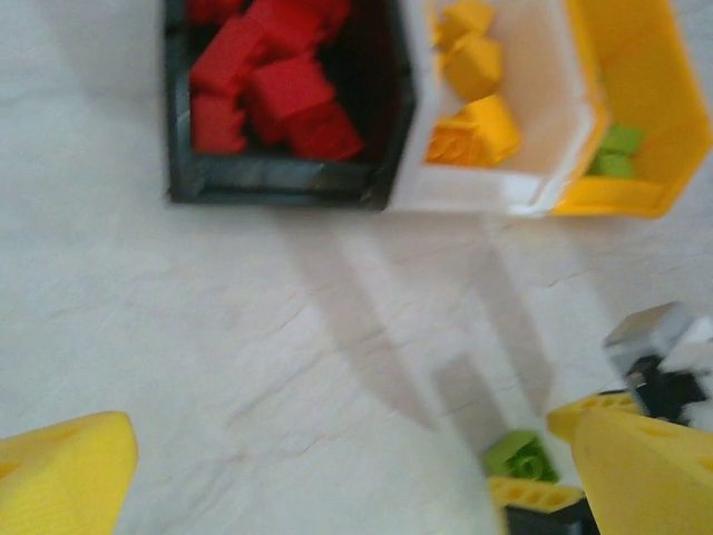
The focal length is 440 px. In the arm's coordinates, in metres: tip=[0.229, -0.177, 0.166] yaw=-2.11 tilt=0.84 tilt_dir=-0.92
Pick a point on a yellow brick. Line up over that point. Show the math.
Yellow brick: at (474, 60)
Spot straight below the gripper: (241, 419)
Gap right in the image ≈ 0.139 m
Gap up in the image ≈ 0.239 m
Image right, in the arm's axes = (cos(yaw), sin(yaw)) = (cos(-2.11), sin(-2.11)) = (-0.513, -0.858)
Image up, in the arm's axes = (-sin(yaw), cos(yaw)) = (0.858, -0.513)
Move = gap right · image right + gap up · image up = 0.139 · (-0.513, -0.858) + 0.239 · (0.858, -0.513) = (0.134, -0.242) m
Goal = tip + move = (0.229, -0.177) + (0.134, -0.242) = (0.363, -0.419) m
Length of the move = √(0.134² + (-0.242)²) = 0.277 m
Lined up before the move (within 0.02 m)? 0.277 ≥ 0.02, so no
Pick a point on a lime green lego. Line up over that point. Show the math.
Lime green lego: at (518, 456)
Spot straight below the gripper: (241, 419)
Gap right in the image ≈ 0.160 m
Gap up in the image ≈ -0.023 m
Image right, in the arm's axes = (cos(yaw), sin(yaw)) = (cos(-2.11), sin(-2.11)) = (-0.513, -0.858)
Image up, in the arm's axes = (-sin(yaw), cos(yaw)) = (0.858, -0.513)
Move = gap right · image right + gap up · image up = 0.160 · (-0.513, -0.858) + (-0.023) · (0.858, -0.513) = (-0.102, -0.125) m
Goal = tip + move = (0.229, -0.177) + (-0.102, -0.125) = (0.127, -0.302) m
Length of the move = √((-0.102)² + (-0.125)²) = 0.161 m
Lined up before the move (within 0.02 m)? 0.161 ≥ 0.02, so no
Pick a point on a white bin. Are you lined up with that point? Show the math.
White bin: at (543, 89)
Spot straight below the gripper: (241, 419)
Gap right in the image ≈ 0.172 m
Gap up in the image ≈ 0.205 m
Image right, in the arm's axes = (cos(yaw), sin(yaw)) = (cos(-2.11), sin(-2.11)) = (-0.513, -0.858)
Image up, in the arm's axes = (-sin(yaw), cos(yaw)) = (0.858, -0.513)
Move = gap right · image right + gap up · image up = 0.172 · (-0.513, -0.858) + 0.205 · (0.858, -0.513) = (0.088, -0.253) m
Goal = tip + move = (0.229, -0.177) + (0.088, -0.253) = (0.317, -0.430) m
Length of the move = √(0.088² + (-0.253)²) = 0.268 m
Lined up (within 0.02 m)? 0.268 ≥ 0.02, so no
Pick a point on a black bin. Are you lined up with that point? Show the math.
Black bin: at (368, 66)
Spot straight below the gripper: (241, 419)
Gap right in the image ≈ 0.051 m
Gap up in the image ≈ 0.196 m
Image right, in the arm's axes = (cos(yaw), sin(yaw)) = (cos(-2.11), sin(-2.11)) = (-0.513, -0.858)
Image up, in the arm's axes = (-sin(yaw), cos(yaw)) = (0.858, -0.513)
Move = gap right · image right + gap up · image up = 0.051 · (-0.513, -0.858) + 0.196 · (0.858, -0.513) = (0.142, -0.144) m
Goal = tip + move = (0.229, -0.177) + (0.142, -0.144) = (0.371, -0.321) m
Length of the move = √(0.142² + (-0.144)²) = 0.202 m
Lined up (within 0.02 m)? 0.202 ≥ 0.02, so no
